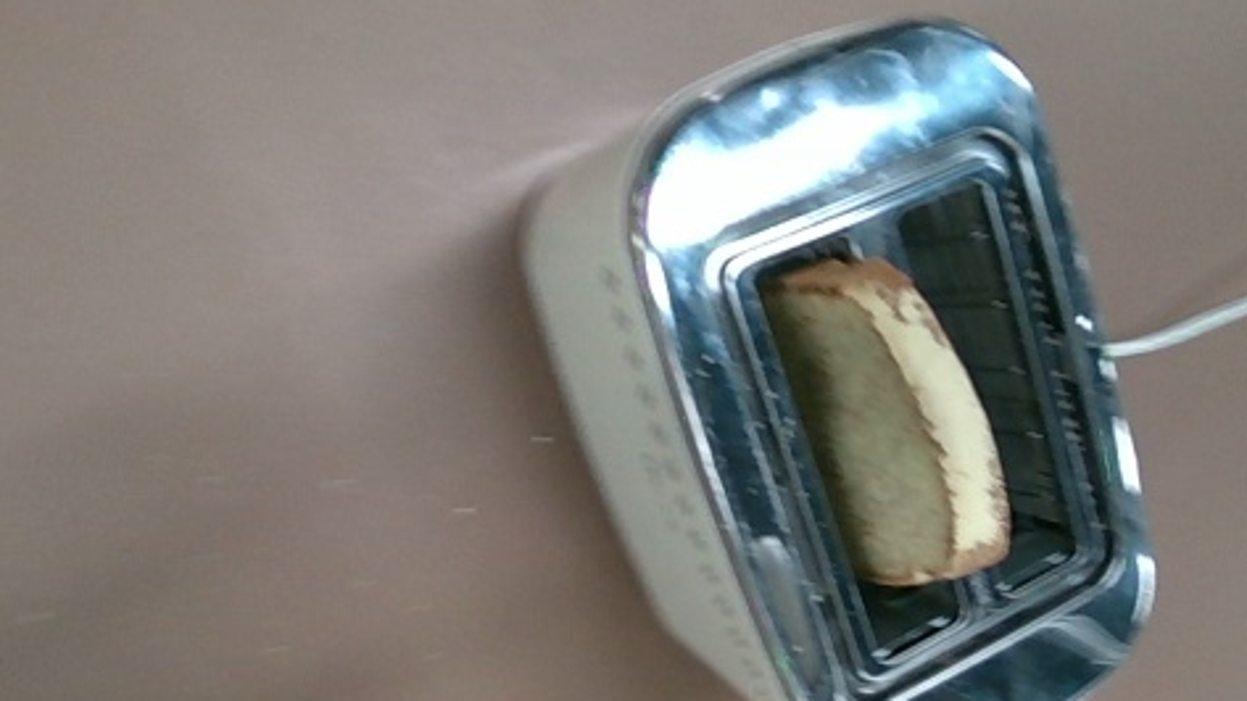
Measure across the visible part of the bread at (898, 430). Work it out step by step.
Real size ≈ 10.2 cm
Edge pixels: (842, 261), (948, 579)
Size in the image = sqrt((948 - 842)^2 + (579 - 261)^2) = 335 px
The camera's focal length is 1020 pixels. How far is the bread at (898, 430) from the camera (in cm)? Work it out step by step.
Distance from the camera = focal length * real size / size in the image = 1020 * 10.2 / 335 = 31.1 cm
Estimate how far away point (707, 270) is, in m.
0.298
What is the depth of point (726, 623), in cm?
35.6
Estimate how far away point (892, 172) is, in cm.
31.4
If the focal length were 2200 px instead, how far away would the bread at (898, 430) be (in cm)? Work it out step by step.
Distance from the camera = focal length * real size / size in the image = 2200 * 10.2 / 335 = 67.0 cm
